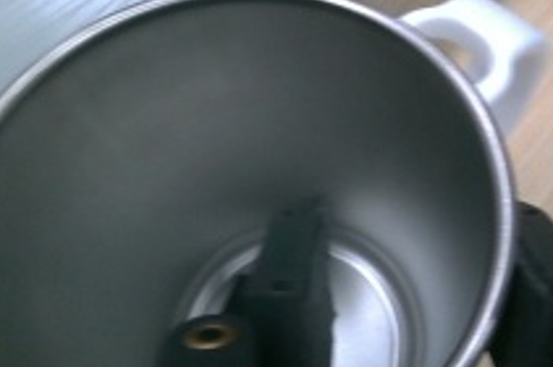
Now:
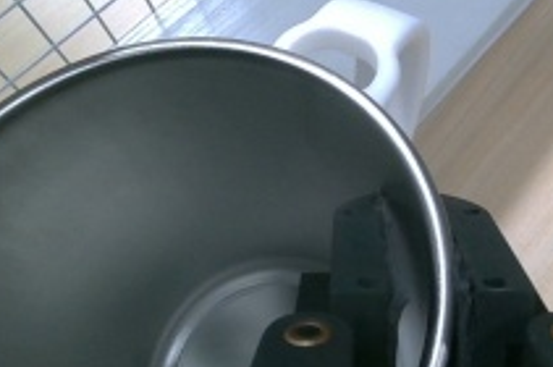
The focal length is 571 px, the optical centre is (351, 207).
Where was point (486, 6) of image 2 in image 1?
out of view
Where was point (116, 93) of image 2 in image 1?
moved
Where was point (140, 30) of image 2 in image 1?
out of view
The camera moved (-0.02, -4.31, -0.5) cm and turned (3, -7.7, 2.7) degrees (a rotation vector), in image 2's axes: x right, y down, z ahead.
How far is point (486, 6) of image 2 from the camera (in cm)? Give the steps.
Match in image 1: out of view, so can't triangulate
Depth ≈ 25.4 cm
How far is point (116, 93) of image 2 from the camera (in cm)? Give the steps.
Match in image 1: it moved, so can't triangulate
Depth ≈ 11.7 cm
